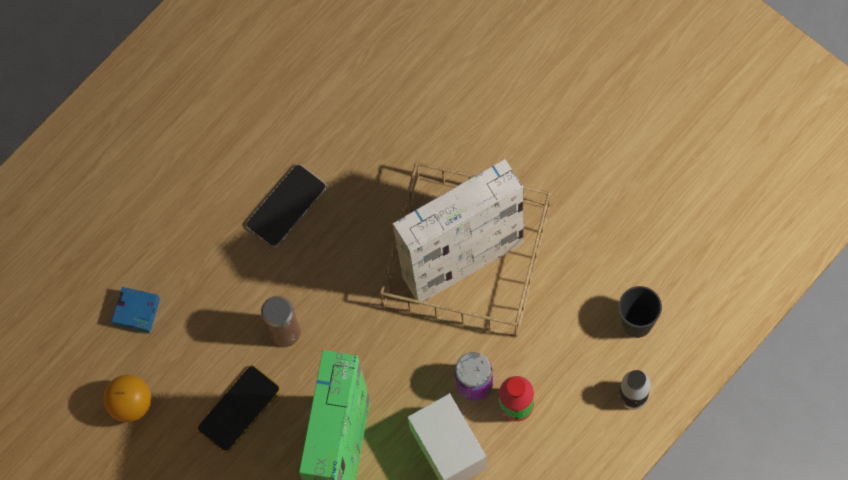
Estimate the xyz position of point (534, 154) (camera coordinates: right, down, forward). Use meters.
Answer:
(0.190, -0.147, 3.880)

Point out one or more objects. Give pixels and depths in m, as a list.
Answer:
- phone [238, 408]: 3.757 m
- box [447, 441]: 3.636 m

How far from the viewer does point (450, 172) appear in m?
3.798

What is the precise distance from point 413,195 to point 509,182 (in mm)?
345

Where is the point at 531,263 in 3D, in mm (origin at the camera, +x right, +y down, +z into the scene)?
(178, 39, 3741)

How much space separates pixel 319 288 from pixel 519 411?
1.364ft

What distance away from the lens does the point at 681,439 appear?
464.0cm

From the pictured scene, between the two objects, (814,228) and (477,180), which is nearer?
(477,180)

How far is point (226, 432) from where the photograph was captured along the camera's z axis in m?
3.746

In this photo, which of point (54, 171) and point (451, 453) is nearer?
point (451, 453)

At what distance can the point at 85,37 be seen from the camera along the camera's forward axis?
4.978 meters

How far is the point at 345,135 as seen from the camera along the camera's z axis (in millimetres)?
3906

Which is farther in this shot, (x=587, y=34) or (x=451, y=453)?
(x=587, y=34)

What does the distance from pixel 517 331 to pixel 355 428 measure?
0.352 meters

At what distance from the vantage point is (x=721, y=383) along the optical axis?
3741 millimetres

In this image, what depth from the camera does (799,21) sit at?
4.912m

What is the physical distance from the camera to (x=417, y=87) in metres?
3.928

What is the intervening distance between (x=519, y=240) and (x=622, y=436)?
37.2 cm
